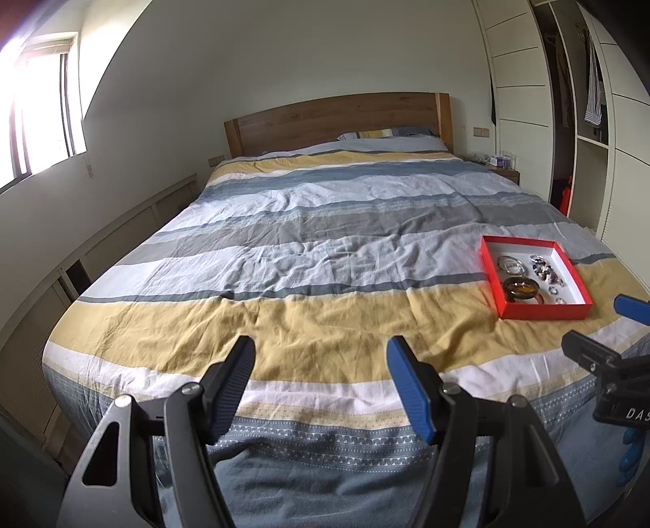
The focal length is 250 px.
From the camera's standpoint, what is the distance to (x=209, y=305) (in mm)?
432

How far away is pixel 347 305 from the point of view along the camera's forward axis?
0.390 m

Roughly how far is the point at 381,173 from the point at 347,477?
1.170 m

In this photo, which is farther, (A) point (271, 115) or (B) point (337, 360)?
(A) point (271, 115)

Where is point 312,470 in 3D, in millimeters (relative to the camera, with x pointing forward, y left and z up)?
(195, 9, -200)

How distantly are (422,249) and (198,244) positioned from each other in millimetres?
623

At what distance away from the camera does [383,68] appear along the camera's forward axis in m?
1.407

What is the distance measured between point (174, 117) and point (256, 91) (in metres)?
0.767

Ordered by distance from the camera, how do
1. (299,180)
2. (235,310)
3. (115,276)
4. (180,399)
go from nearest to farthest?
(180,399) < (235,310) < (115,276) < (299,180)

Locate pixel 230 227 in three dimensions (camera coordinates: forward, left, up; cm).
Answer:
(77.7, 30.1, 15.3)

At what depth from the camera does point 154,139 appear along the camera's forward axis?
141.2 cm

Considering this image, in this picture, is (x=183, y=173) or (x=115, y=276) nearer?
(x=115, y=276)

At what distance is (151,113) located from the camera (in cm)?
130.4

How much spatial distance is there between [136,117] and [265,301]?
1.875 meters

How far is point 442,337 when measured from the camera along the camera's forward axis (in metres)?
0.308

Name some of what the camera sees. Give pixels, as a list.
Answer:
- window (37, 106)

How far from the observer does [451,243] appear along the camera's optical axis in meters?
0.488

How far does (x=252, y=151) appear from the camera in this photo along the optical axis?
6.088ft
